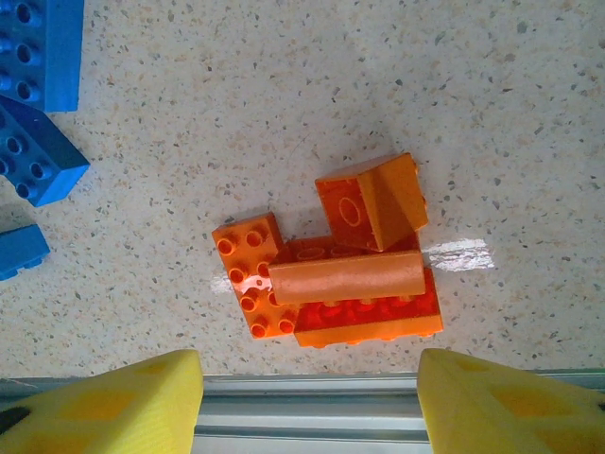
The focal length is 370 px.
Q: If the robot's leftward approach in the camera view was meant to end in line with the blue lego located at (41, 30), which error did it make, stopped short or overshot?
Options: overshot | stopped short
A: stopped short
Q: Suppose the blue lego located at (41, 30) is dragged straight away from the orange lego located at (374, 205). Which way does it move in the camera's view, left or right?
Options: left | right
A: left
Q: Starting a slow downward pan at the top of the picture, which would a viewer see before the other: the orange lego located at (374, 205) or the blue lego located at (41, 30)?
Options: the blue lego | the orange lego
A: the blue lego
